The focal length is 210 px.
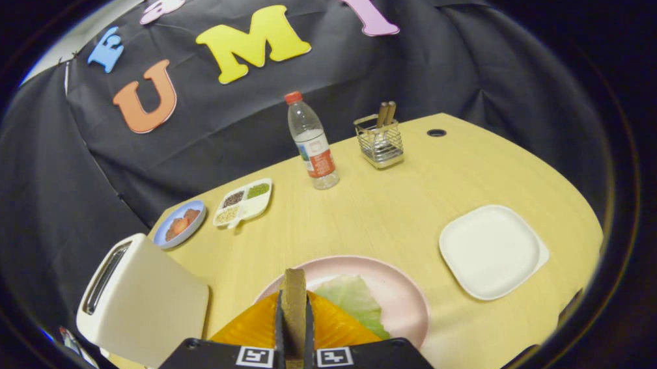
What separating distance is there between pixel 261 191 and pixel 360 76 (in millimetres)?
587

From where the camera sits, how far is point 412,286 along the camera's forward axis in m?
0.187

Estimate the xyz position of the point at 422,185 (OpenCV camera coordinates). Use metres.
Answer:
(0.182, -0.002, 0.378)

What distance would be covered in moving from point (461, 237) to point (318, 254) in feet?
0.712

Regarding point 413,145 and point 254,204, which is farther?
point 413,145

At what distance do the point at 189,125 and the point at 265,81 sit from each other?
340 millimetres

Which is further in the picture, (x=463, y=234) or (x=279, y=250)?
(x=279, y=250)

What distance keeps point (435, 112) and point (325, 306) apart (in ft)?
2.991

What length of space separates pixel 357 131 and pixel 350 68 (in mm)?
384

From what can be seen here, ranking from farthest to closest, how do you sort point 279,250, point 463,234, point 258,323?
point 279,250, point 463,234, point 258,323

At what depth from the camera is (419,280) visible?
0.213 meters

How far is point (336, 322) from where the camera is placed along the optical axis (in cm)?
9.2

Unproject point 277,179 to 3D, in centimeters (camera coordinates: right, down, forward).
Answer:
(-14.6, -1.8, 59.6)

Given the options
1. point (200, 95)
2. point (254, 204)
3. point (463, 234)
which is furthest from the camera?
point (200, 95)

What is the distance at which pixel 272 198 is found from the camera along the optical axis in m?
0.502

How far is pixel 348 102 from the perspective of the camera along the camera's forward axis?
2.362 feet

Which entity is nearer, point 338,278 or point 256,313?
point 256,313

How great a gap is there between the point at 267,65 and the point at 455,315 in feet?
2.837

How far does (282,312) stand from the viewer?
0.328 ft

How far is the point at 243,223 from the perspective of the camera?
0.439 m

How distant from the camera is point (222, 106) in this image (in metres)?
0.641

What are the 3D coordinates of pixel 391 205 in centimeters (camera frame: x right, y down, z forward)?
(11.0, 4.1, 35.5)

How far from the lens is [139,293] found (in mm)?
129
